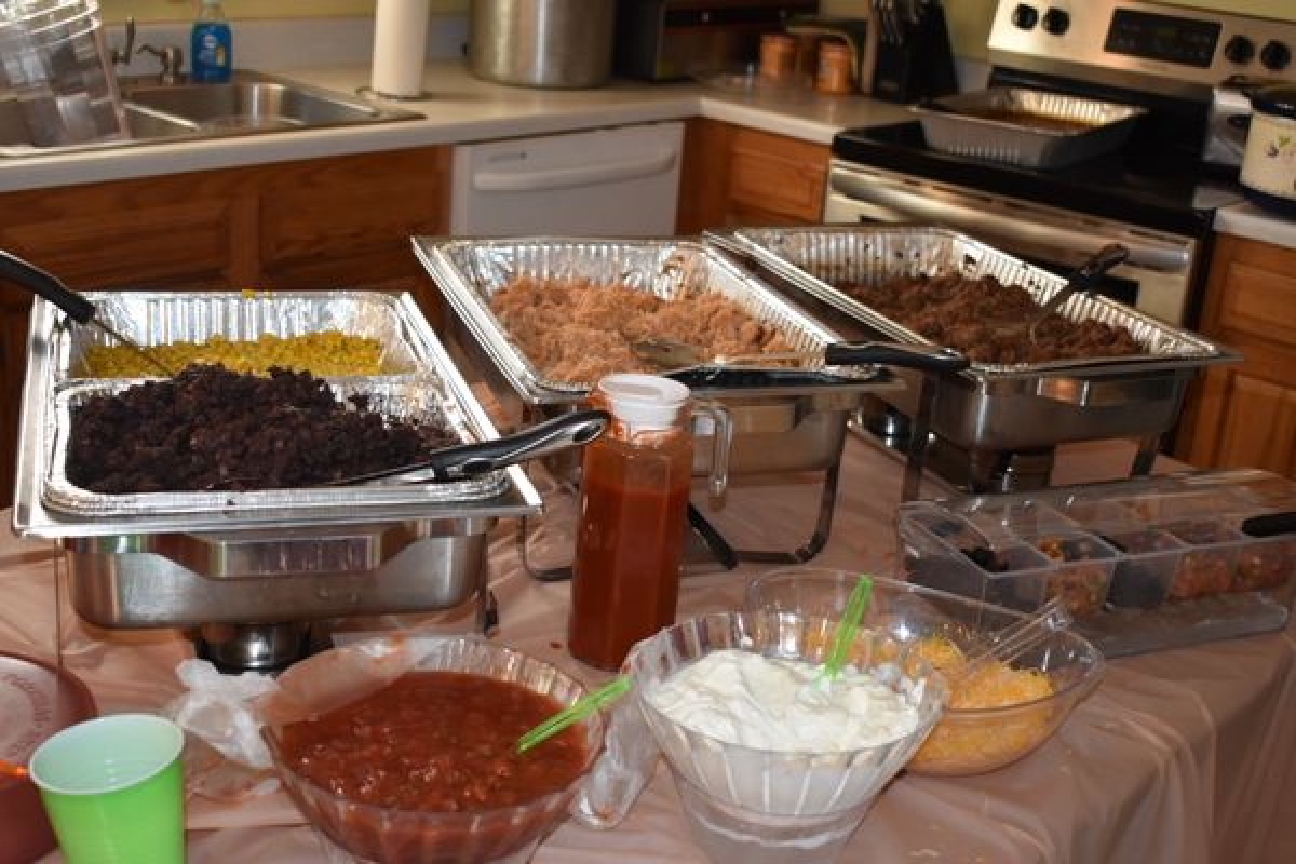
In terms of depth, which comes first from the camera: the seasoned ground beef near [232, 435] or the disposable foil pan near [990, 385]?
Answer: the seasoned ground beef
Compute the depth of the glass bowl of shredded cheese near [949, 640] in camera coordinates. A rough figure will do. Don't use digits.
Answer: one hundred sixty-six centimetres
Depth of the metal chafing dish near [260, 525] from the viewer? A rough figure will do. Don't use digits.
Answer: one hundred fifty-three centimetres
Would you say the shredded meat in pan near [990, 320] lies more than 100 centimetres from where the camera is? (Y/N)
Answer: Y
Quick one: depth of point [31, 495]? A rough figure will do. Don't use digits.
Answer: one hundred fifty-five centimetres
